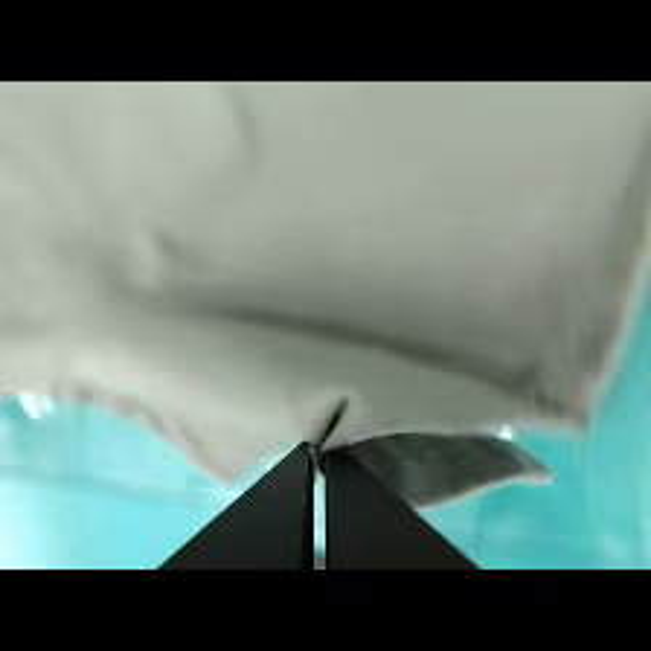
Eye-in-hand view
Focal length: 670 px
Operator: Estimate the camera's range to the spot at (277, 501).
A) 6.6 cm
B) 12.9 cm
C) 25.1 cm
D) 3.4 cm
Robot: B
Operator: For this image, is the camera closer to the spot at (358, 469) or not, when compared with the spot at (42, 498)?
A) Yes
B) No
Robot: A
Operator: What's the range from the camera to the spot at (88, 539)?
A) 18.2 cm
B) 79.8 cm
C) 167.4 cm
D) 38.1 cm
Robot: D
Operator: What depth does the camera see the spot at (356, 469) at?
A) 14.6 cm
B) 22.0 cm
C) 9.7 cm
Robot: A
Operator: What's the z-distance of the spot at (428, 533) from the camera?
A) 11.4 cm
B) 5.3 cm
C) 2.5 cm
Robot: A
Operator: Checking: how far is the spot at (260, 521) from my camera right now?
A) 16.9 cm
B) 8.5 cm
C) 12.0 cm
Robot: C
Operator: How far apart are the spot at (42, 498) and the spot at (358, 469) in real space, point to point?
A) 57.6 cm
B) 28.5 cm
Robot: B
